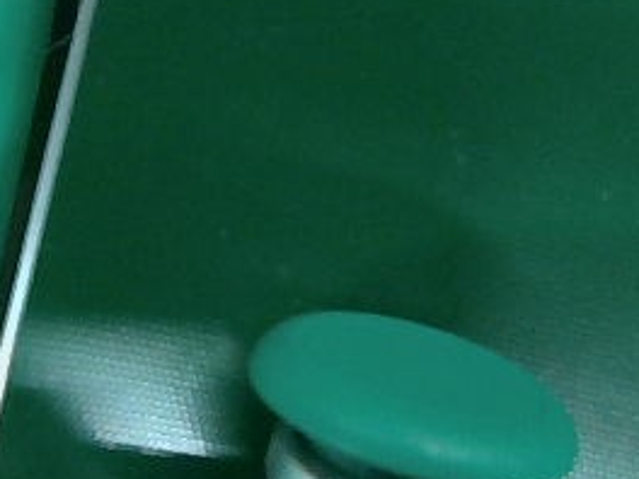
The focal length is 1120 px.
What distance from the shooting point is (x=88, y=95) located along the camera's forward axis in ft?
0.454

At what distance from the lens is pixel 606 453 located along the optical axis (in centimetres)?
15.8

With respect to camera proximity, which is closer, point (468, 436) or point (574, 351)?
point (468, 436)

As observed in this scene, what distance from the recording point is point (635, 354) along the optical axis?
0.512ft

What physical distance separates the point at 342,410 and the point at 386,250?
0.090ft

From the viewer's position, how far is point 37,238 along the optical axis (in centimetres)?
14.2

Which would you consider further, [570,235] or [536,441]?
[570,235]

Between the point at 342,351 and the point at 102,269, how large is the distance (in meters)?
0.033

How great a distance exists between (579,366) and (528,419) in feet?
0.087

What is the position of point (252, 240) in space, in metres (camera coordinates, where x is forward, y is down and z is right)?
(0.146, 0.000, -0.009)

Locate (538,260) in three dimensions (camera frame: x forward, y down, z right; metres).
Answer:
(0.152, 0.003, 0.029)

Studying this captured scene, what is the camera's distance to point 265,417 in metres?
0.151

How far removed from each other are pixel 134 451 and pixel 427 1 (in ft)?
0.231

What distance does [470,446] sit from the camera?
0.417 feet

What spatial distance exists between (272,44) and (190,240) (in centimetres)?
2.7

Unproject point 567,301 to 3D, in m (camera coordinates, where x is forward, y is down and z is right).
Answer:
(0.153, 0.008, 0.033)

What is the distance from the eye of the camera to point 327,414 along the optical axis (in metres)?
0.129

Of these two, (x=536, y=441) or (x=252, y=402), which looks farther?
(x=252, y=402)

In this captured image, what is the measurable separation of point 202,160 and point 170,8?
19mm

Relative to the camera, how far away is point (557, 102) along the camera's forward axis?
14.7 cm

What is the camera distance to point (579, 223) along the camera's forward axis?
15.1 cm
